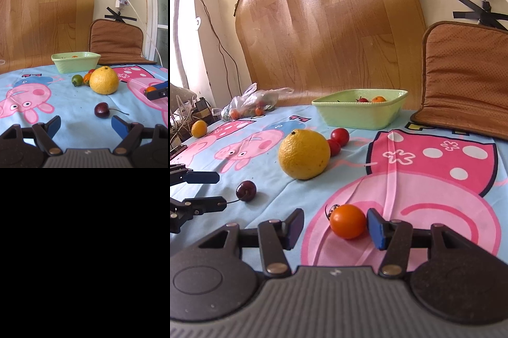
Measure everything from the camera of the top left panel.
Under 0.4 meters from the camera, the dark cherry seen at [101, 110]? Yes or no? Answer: yes
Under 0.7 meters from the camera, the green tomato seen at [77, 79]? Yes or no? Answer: yes
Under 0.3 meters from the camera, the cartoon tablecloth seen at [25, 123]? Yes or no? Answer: yes
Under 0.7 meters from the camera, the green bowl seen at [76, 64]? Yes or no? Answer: yes
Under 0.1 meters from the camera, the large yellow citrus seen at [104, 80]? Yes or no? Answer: no
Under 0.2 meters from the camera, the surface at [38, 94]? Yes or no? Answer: no
